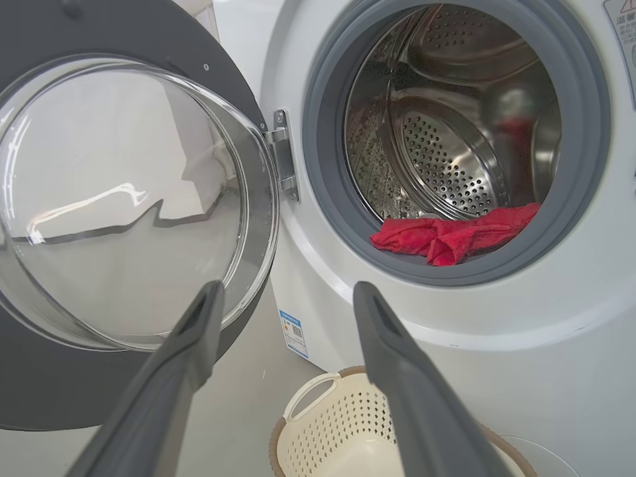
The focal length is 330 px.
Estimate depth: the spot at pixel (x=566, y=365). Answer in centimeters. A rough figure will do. 33 cm or so.
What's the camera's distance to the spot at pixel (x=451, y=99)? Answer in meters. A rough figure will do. The camera is 0.66 m from the spot at pixel (x=451, y=99).
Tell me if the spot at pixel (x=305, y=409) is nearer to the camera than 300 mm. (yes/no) No.
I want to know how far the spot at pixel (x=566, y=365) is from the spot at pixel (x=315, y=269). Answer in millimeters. The distance is about 330 mm.
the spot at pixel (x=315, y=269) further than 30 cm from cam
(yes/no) Yes.
